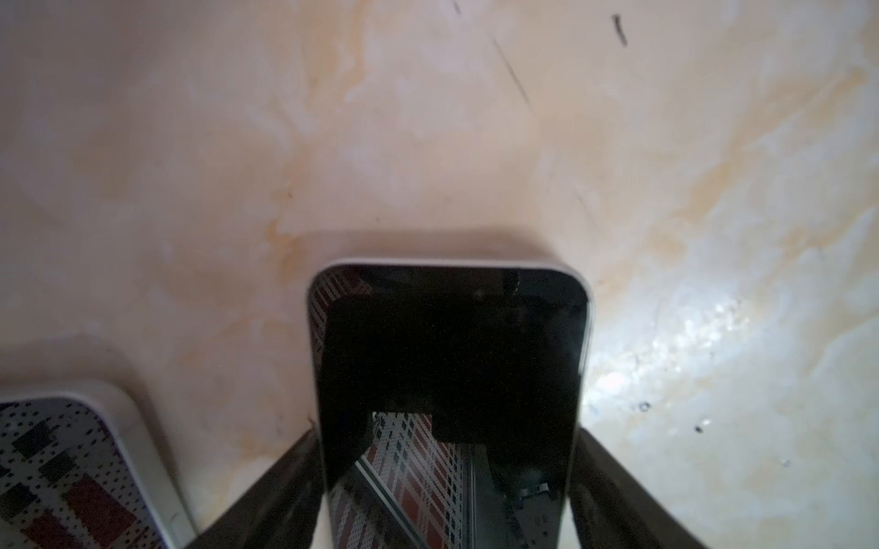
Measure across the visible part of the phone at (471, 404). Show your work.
Real size: about 6.6 cm
Opposite edges: (317, 404), (578, 404)
Apparent size = 578 - 317 = 261 px
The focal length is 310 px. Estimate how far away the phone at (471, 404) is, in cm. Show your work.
Distance from the camera = focal length * real size / apparent size = 310 * 6.6 / 261 = 7.8 cm
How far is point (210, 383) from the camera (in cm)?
8.9
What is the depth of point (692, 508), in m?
0.10
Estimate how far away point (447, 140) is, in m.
0.07
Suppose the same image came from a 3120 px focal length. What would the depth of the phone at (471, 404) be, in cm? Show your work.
Distance from the camera = focal length * real size / apparent size = 3120 * 6.6 / 261 = 78.9 cm
